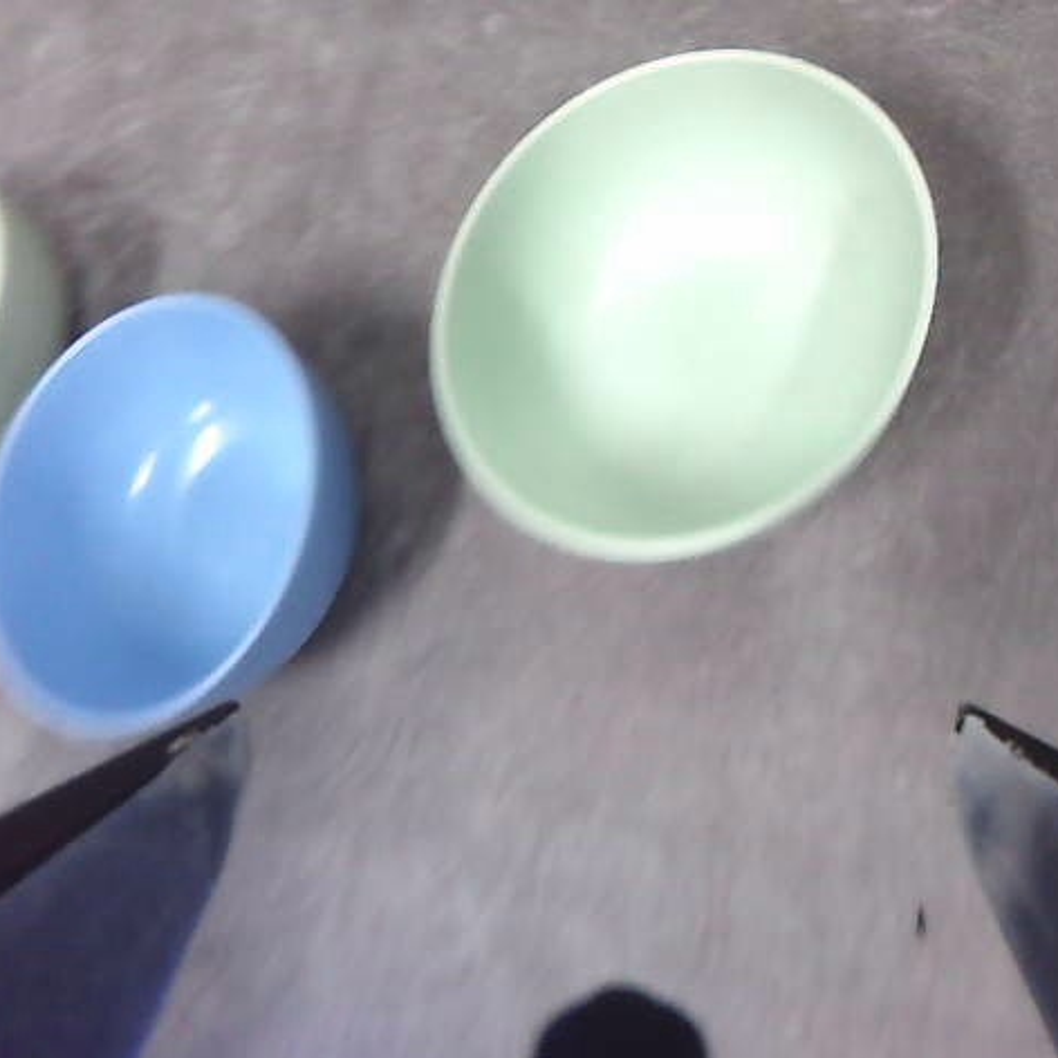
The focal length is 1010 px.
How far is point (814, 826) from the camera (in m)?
0.272
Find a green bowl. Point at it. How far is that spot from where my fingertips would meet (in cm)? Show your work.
Where the fingertips would meet: at (604, 729), depth ≈ 13.4 cm
Green bowl: at (682, 303), depth ≈ 31.7 cm
Forward = object depth - fingertip depth = 31.7 - 13.4 = 18.3 cm
Right of the fingertips ≈ 2.4 cm
Down from the fingertips ≈ -9.8 cm
Distance = √(forward² + right² + down²) = √(18.3² + 2.4² + (-9.8)²) = 20.9 cm
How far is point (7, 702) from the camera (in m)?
0.398
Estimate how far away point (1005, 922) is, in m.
0.119
